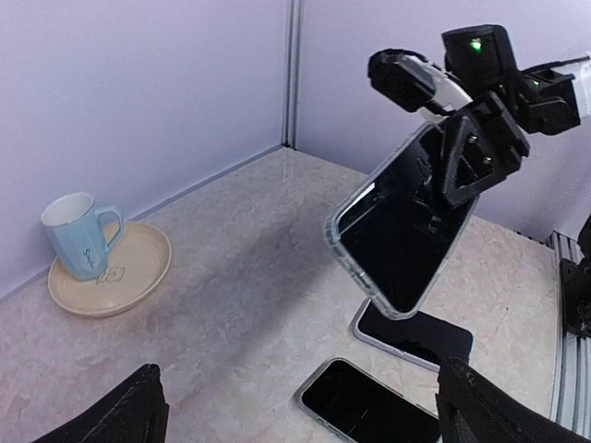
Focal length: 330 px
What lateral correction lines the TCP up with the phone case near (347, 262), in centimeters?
Probably 2.5cm to the right.
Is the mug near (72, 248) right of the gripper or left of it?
Left, no doubt.
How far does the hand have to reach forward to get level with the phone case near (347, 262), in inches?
Estimated 3.0in.
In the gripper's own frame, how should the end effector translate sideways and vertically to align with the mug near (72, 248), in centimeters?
Move 29.7cm to the left and 10.3cm down.
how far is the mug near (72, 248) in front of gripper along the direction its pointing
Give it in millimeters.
About 249mm.
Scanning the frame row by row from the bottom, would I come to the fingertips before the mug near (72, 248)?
Yes.
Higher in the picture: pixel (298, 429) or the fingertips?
The fingertips are higher in the picture.
